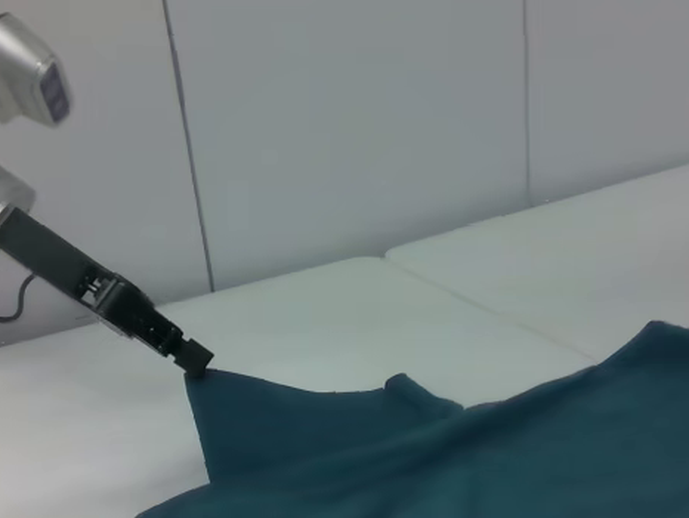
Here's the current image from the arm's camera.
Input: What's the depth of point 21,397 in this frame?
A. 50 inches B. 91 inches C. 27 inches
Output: C
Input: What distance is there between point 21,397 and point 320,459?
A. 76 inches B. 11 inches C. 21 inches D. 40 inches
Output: B
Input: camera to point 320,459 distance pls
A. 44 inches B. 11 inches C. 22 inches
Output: C
